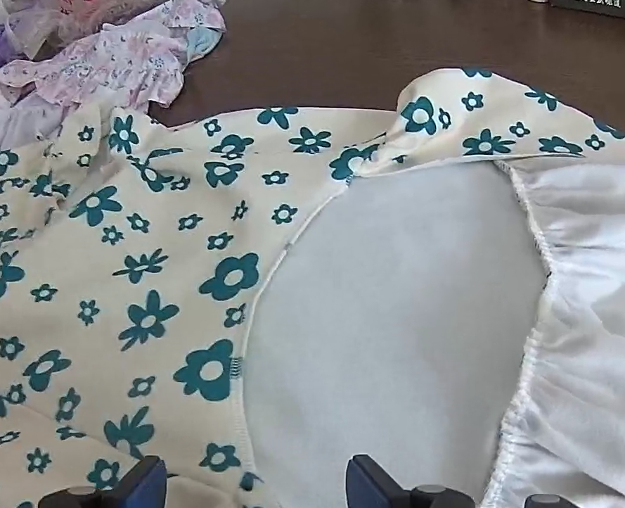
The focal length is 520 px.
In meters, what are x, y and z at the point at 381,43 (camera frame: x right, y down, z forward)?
(0.069, -0.206, 0.482)

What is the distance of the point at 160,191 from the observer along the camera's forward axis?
33.2 centimetres

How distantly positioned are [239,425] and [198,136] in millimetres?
236

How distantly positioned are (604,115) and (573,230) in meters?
0.174

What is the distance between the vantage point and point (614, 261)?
0.696 ft

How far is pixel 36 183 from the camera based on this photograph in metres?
0.363

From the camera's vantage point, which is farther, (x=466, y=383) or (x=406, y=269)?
(x=406, y=269)

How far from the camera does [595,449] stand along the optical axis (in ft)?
0.500

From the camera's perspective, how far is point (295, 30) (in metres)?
0.547

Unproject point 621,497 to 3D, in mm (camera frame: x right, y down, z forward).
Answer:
(111, 78, 146)

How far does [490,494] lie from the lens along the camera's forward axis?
0.159 meters

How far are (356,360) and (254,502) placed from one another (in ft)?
0.265

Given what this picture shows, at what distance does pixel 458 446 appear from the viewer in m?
0.180

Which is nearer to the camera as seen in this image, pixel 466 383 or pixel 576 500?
pixel 576 500

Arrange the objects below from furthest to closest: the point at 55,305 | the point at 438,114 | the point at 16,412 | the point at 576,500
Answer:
the point at 438,114, the point at 55,305, the point at 16,412, the point at 576,500

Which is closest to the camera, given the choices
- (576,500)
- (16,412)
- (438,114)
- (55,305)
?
(576,500)

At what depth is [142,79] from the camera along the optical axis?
1.506ft

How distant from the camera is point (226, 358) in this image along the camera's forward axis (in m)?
0.223

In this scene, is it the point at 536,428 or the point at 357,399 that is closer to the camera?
the point at 536,428

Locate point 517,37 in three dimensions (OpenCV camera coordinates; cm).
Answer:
(20.4, -21.9, 46.4)

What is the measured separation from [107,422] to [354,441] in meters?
0.104

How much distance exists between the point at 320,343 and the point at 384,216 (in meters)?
0.088

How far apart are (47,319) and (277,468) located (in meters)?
0.154
